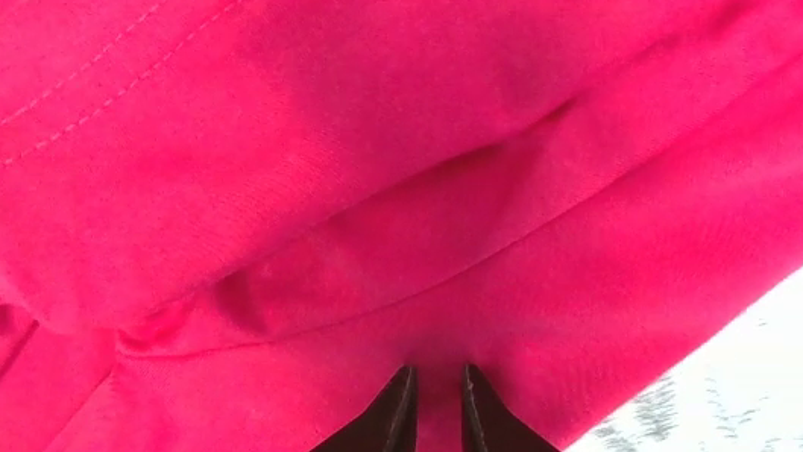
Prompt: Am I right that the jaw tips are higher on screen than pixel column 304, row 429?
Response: Yes.

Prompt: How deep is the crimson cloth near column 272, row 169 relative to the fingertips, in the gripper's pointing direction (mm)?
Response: 15 mm.

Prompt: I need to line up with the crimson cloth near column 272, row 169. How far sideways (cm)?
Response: Left: 3.3 cm.

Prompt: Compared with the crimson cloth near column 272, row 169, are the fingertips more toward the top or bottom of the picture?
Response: Bottom.

